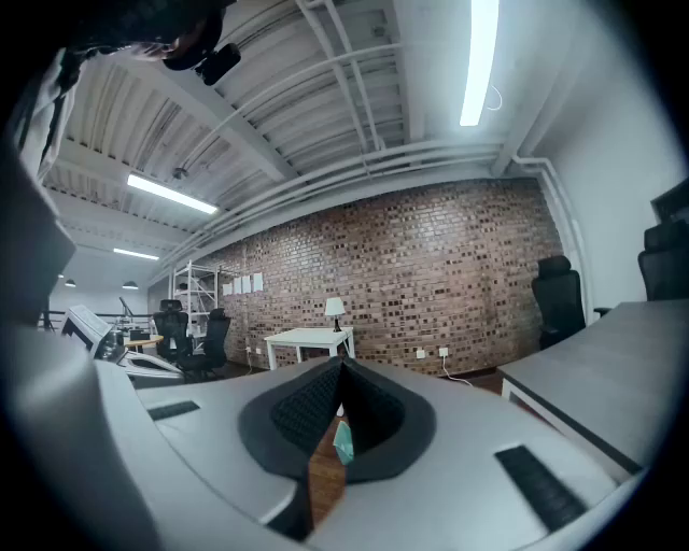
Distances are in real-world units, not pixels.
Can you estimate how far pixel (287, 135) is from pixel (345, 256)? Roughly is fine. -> 1.6 m
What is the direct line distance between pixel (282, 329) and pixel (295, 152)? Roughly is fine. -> 2.3 m
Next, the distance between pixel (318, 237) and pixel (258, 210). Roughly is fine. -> 1.0 m
